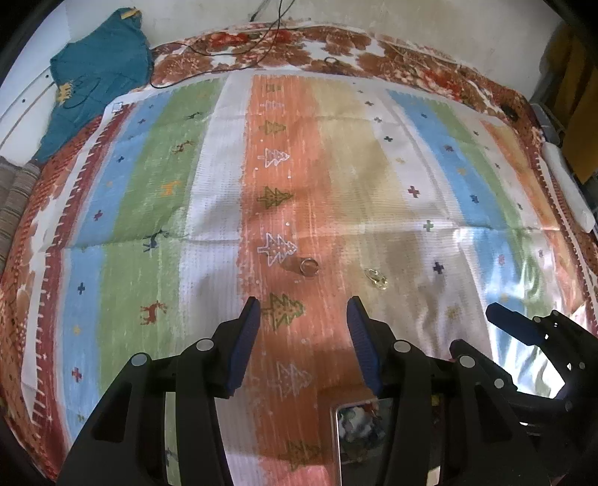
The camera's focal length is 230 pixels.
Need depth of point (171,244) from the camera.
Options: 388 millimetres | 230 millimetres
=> 230 millimetres
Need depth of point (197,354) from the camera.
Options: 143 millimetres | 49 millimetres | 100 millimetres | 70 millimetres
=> 70 millimetres
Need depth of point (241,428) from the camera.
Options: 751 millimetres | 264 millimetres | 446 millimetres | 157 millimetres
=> 157 millimetres
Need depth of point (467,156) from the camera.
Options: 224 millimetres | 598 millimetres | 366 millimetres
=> 366 millimetres
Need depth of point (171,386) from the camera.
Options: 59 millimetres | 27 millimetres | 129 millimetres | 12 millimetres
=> 59 millimetres
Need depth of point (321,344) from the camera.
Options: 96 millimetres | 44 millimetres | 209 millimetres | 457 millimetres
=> 209 millimetres
